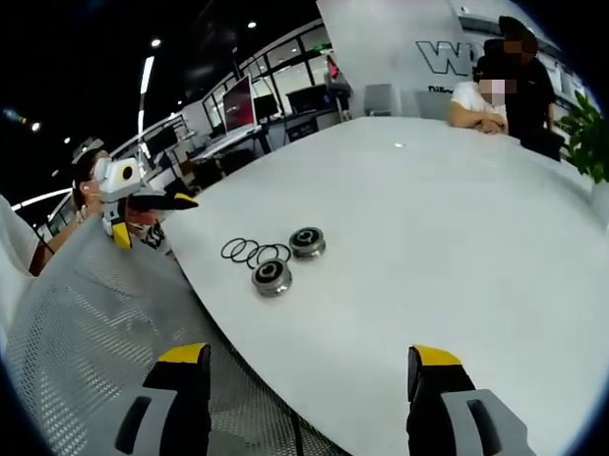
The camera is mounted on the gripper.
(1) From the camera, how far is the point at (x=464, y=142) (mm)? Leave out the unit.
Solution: 459
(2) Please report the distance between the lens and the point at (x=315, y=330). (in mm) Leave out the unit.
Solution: 163
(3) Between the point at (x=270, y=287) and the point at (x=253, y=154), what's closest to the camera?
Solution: point at (x=270, y=287)
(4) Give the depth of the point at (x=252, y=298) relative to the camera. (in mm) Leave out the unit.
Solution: 212
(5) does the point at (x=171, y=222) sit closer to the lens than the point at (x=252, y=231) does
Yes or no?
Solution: No.
